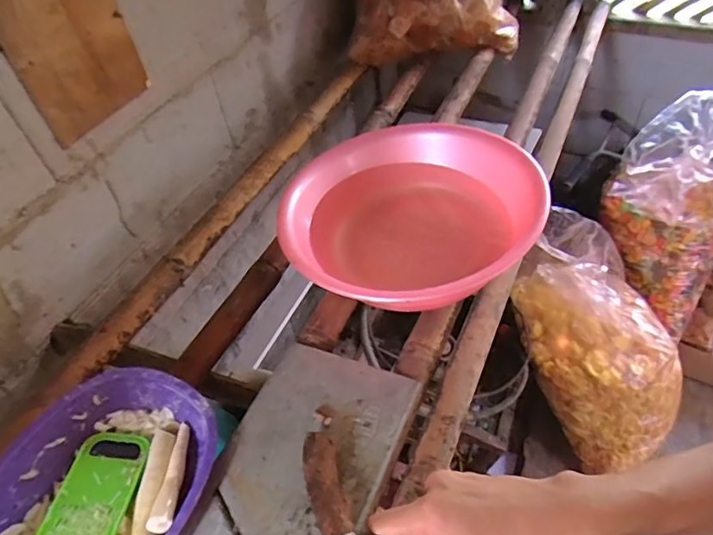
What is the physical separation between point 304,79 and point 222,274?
1.810 ft

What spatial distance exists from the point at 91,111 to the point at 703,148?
1354 mm

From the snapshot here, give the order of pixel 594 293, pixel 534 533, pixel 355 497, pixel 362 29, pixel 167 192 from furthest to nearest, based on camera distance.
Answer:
pixel 362 29
pixel 594 293
pixel 167 192
pixel 355 497
pixel 534 533

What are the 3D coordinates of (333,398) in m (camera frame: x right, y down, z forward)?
(-0.030, 0.179, 0.707)

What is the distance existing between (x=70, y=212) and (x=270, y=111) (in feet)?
1.820

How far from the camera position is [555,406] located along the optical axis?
4.625 feet

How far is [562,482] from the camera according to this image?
346mm

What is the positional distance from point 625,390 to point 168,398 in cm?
107.7

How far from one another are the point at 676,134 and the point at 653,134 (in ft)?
0.187

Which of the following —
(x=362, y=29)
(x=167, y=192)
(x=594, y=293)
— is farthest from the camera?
(x=362, y=29)

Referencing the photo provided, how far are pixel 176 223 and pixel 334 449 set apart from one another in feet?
2.114

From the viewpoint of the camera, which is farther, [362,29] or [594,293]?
[362,29]

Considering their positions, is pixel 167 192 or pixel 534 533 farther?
pixel 167 192

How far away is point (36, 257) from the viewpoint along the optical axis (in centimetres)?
83.0

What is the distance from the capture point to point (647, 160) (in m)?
1.354

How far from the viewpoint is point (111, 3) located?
80.6 cm

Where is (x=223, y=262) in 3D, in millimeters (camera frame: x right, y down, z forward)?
(-318, -12, 1273)

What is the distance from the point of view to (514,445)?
1554 mm

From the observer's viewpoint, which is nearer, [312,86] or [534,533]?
[534,533]

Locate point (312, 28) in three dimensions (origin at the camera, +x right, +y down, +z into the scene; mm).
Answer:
(-109, -605, 1323)

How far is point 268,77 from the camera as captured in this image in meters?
1.237

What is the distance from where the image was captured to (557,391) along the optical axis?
136.3 centimetres

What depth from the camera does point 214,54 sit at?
3.444ft
